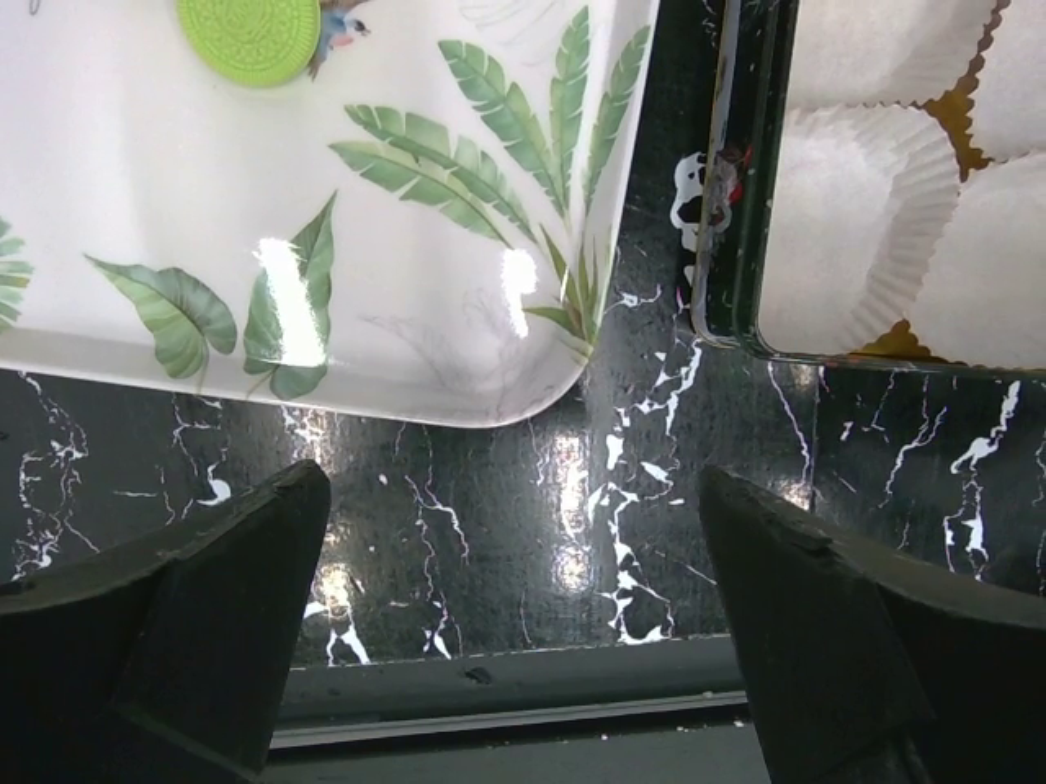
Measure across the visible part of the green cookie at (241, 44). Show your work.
Physical size ≈ 4.2 cm
Endpoints: (190, 44), (317, 44)
Size in the image = 317 - 190 = 127 px
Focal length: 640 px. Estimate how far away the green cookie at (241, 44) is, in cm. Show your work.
Distance from the camera = focal length × physical size / size in the image = 640 × 4.2 / 127 = 21.2 cm
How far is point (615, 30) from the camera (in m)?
0.225
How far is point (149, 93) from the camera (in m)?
0.213
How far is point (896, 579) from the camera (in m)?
0.083
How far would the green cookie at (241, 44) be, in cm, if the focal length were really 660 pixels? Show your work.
Distance from the camera = focal length × physical size / size in the image = 660 × 4.2 / 127 = 21.8 cm
